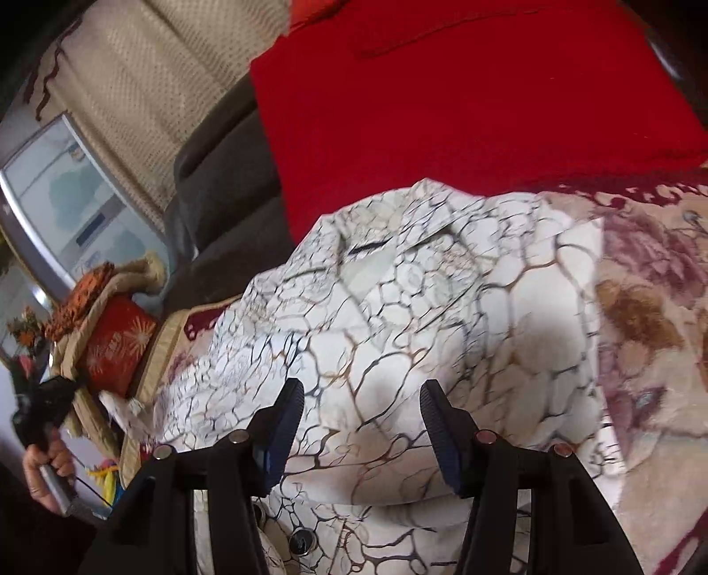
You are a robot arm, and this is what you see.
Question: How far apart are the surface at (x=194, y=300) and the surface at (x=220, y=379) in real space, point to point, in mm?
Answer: 556 millimetres

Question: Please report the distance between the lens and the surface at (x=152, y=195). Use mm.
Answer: 873 millimetres

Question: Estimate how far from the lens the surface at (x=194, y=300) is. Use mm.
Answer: 716 millimetres

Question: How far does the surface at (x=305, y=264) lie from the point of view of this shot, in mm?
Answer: 338 millimetres

